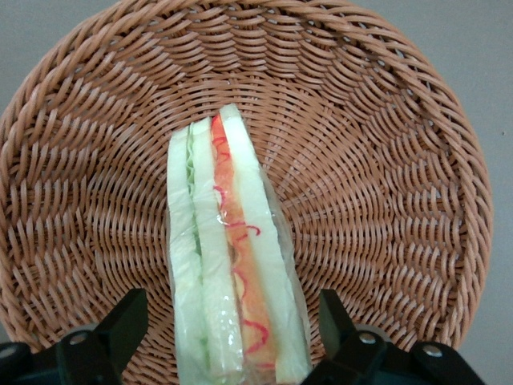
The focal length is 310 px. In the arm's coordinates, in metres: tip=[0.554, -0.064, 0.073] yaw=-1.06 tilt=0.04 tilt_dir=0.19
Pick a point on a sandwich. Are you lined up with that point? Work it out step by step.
Sandwich: at (233, 273)
Going straight down, the gripper lands at: (235, 296)
Gap right in the image ≈ 0.002 m
Gap up in the image ≈ 0.025 m
Image right, in the arm's axes = (cos(yaw), sin(yaw)) = (cos(-1.06), sin(-1.06)) = (0.489, -0.872)
Image up, in the arm's axes = (-sin(yaw), cos(yaw)) = (0.872, 0.489)
Move = gap right × image right + gap up × image up = 0.002 × (0.489, -0.872) + 0.025 × (0.872, 0.489) = (0.023, 0.010) m
Target = tip + move = (0.554, -0.064) + (0.023, 0.010) = (0.577, -0.054) m
Length of the move = √(0.023² + 0.010²) = 0.025 m
Lined up (within 0.02 m)? 0.025 ≥ 0.02, so no
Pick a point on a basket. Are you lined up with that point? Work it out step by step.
Basket: at (385, 160)
Going straight down, the gripper lands at: (235, 296)
Gap right in the image ≈ 0.100 m
Gap up in the image ≈ 0.069 m
Image right, in the arm's axes = (cos(yaw), sin(yaw)) = (cos(-1.06), sin(-1.06)) = (0.489, -0.872)
Image up, in the arm's axes = (-sin(yaw), cos(yaw)) = (0.872, 0.489)
Move = gap right × image right + gap up × image up = 0.100 × (0.489, -0.872) + 0.069 × (0.872, 0.489) = (0.109, -0.053) m
Target = tip + move = (0.554, -0.064) + (0.109, -0.053) = (0.663, -0.117) m
Length of the move = √(0.109² + (-0.053)²) = 0.121 m
Lined up (within 0.02 m)? 0.121 ≥ 0.02, so no
